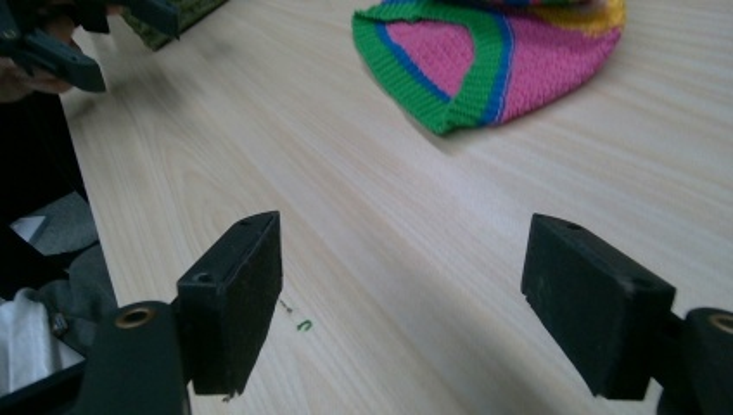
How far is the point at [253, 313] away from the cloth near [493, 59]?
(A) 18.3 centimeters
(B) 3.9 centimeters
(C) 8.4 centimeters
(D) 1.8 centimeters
A
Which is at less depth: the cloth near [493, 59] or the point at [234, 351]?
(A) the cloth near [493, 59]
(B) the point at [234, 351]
B
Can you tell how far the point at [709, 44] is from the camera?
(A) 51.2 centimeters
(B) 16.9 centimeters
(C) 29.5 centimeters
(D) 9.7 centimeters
B
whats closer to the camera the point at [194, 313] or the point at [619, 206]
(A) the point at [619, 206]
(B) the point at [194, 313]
B
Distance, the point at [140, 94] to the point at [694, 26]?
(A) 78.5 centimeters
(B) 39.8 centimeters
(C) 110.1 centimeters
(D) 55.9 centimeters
B
